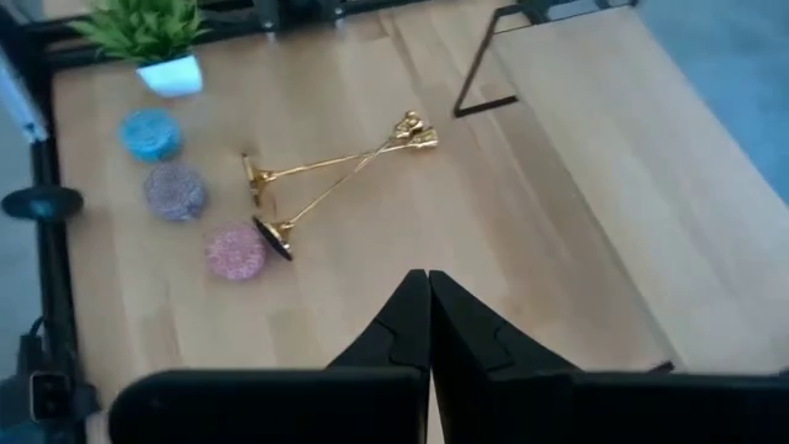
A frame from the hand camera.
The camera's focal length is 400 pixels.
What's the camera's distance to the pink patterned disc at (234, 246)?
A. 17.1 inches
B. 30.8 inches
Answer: A
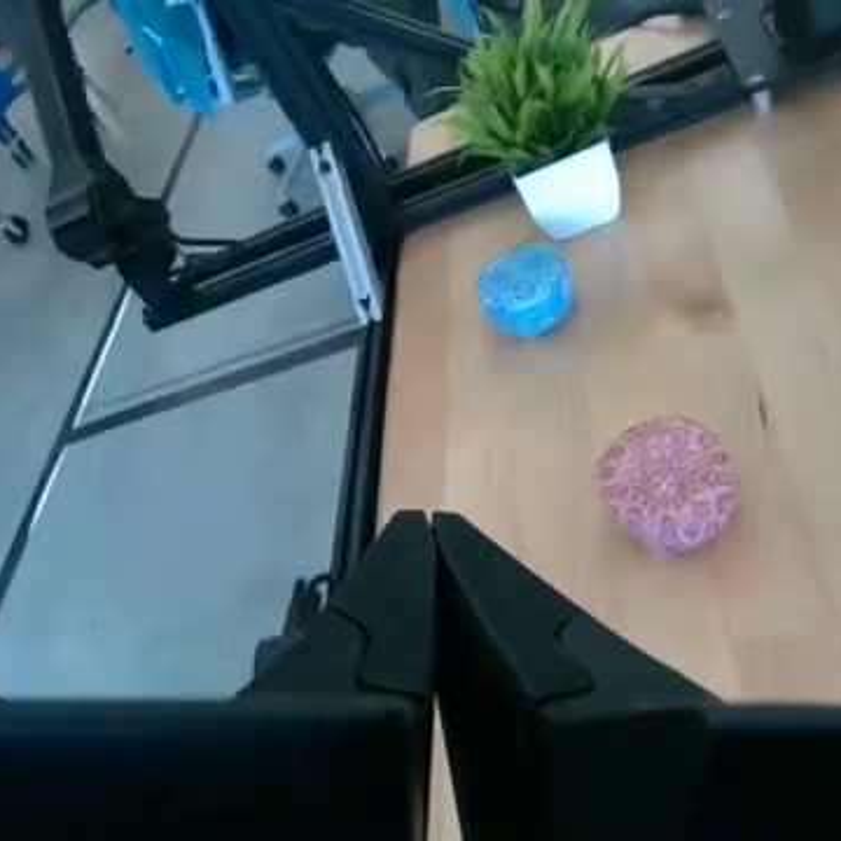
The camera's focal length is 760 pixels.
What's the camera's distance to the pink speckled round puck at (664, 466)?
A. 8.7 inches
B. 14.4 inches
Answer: B
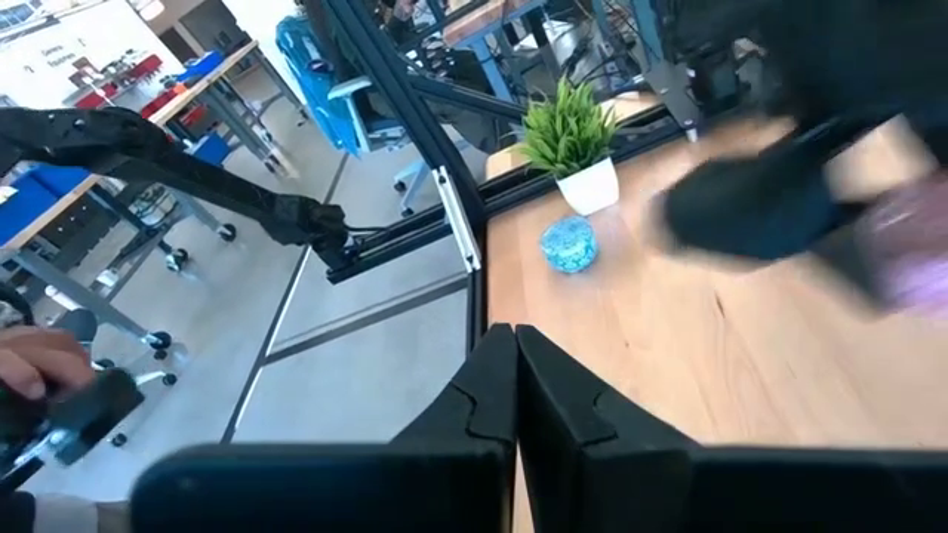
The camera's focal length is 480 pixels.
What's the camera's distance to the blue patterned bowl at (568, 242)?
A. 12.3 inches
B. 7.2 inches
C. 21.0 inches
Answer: C
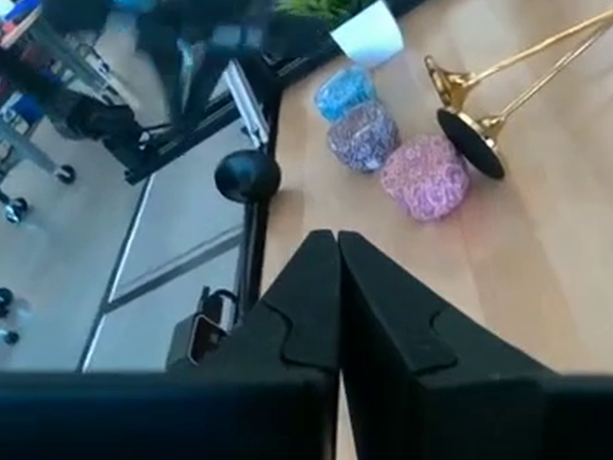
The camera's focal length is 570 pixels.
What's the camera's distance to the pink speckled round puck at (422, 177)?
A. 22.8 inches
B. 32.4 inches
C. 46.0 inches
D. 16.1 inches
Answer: D
